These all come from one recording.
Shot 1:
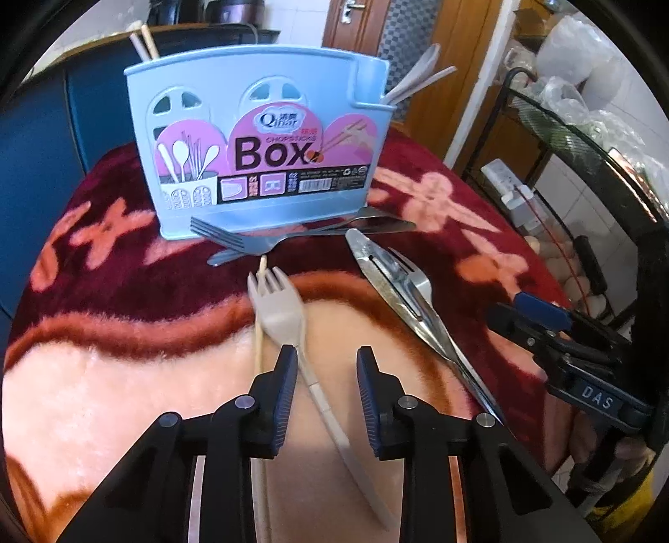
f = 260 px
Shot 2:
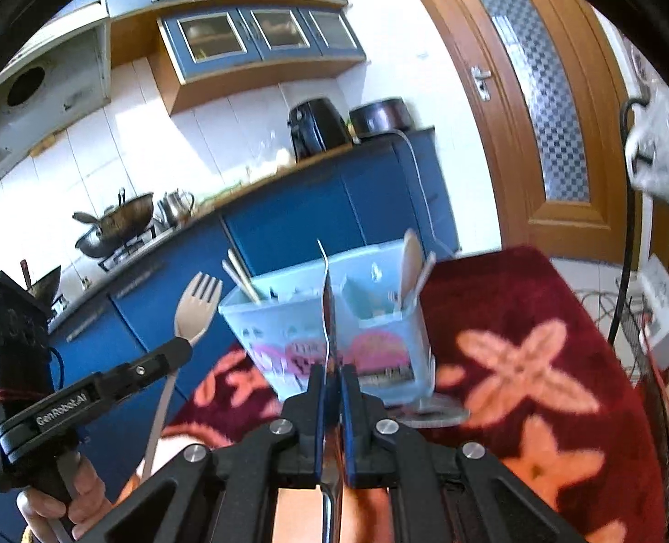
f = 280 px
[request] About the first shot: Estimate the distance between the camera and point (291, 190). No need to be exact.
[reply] 188mm
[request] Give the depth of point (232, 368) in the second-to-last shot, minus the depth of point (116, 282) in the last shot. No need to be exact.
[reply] -439mm
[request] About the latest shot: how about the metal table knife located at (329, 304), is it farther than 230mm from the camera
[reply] no
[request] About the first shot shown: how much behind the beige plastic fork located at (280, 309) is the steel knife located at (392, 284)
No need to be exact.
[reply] 28mm
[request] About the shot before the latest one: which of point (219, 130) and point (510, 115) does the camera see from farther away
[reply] point (510, 115)
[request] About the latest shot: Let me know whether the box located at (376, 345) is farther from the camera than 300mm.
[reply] no
